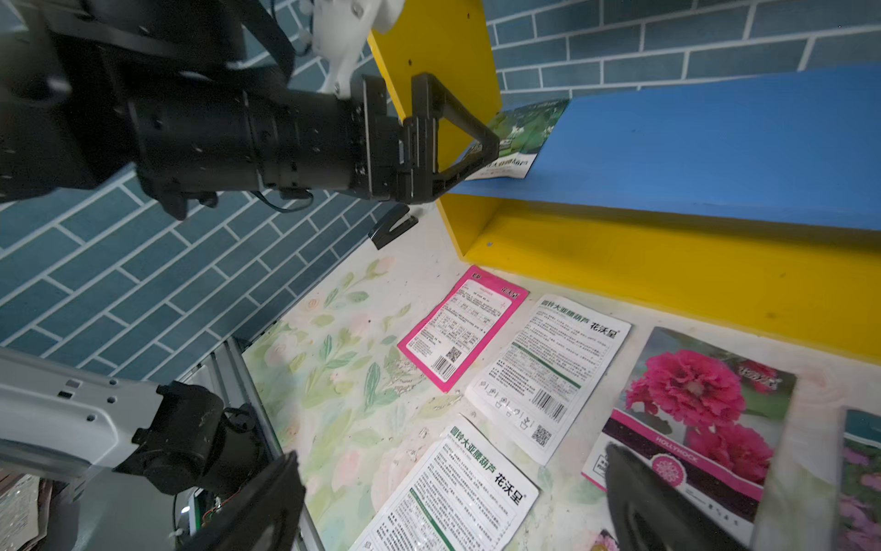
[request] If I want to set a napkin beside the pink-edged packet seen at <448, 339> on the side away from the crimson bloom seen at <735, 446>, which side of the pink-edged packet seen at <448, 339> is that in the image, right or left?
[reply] left
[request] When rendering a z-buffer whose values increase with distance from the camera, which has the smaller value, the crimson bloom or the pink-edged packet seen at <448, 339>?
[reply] the crimson bloom
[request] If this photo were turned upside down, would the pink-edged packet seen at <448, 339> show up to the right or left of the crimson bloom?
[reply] right
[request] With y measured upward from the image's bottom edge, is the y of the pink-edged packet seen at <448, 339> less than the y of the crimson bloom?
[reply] no
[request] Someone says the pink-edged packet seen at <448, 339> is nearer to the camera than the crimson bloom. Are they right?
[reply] no
